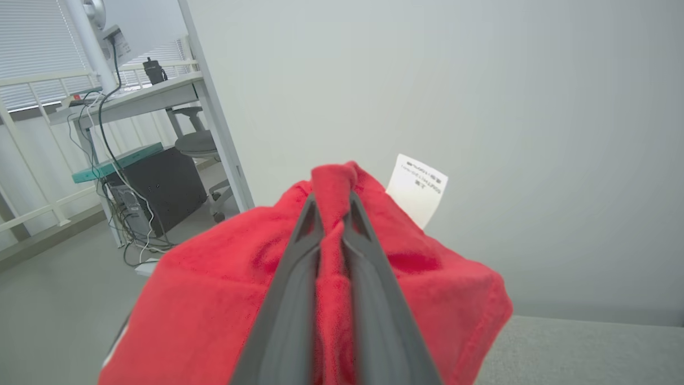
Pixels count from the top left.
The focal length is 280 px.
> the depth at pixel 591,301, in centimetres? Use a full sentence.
The z-distance from the camera to pixel 591,301 is 54.8 cm.
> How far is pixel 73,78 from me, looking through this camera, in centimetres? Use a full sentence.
Pixel 73,78 appears at a camera distance of 193.2 cm.
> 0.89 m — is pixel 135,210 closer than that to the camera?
no
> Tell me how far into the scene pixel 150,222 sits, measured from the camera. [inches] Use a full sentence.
The camera sees pixel 150,222 at a depth of 60.9 in.
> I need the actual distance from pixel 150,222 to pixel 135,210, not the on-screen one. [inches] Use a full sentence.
Pixel 135,210 lies at a distance from pixel 150,222 of about 4.3 in.
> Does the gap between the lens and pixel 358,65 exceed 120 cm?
no
